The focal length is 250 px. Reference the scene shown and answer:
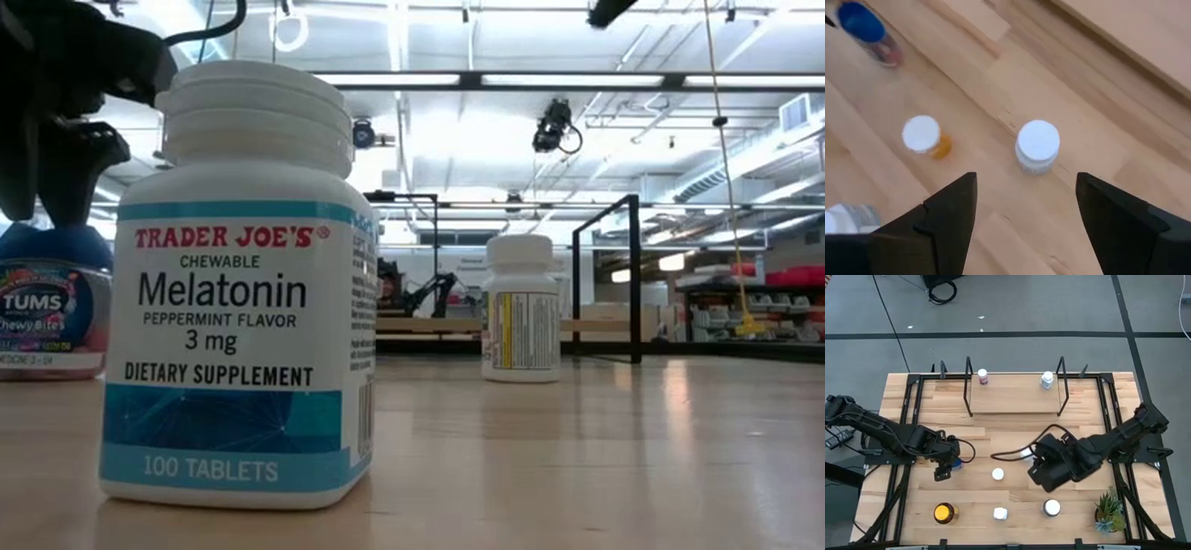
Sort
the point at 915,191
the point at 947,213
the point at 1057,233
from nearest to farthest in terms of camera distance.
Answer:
the point at 947,213 < the point at 1057,233 < the point at 915,191

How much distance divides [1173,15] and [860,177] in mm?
499

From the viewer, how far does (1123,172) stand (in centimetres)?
33.5

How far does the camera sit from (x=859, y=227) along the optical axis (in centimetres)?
28.6

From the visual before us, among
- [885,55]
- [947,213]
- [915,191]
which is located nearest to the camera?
[947,213]

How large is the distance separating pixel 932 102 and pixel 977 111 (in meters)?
0.072

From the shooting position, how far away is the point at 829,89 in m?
0.397

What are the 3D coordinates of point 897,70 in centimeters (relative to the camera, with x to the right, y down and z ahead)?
(-17.9, -10.9, 39.9)

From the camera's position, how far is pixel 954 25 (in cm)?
41.7

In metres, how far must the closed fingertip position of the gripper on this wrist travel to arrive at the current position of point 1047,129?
0.156

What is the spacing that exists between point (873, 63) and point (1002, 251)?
0.355m

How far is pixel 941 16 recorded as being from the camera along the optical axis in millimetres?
424

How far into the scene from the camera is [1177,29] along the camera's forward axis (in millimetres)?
338

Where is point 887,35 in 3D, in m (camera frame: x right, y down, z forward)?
(-0.178, -0.150, 0.361)

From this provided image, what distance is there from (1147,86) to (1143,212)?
0.355 meters

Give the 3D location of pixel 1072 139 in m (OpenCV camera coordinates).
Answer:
(0.091, 0.003, 0.351)

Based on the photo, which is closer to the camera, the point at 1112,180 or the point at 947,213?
the point at 947,213

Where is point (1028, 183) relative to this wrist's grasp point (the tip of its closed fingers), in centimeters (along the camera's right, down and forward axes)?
(1.8, 4.4, 22.8)

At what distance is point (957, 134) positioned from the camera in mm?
363

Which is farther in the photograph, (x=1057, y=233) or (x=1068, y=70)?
(x=1068, y=70)

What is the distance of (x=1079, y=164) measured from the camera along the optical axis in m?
0.341

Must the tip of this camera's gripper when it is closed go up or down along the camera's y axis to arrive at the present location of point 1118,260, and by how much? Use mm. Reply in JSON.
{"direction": "down", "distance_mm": 18}

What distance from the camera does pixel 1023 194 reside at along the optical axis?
1.095ft

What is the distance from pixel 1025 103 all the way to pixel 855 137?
0.857 ft

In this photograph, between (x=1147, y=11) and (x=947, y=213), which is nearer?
(x=947, y=213)

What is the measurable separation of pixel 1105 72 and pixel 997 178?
22.7cm

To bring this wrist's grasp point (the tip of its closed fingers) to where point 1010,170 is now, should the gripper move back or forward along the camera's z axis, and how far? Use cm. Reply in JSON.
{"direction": "forward", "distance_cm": 23.5}
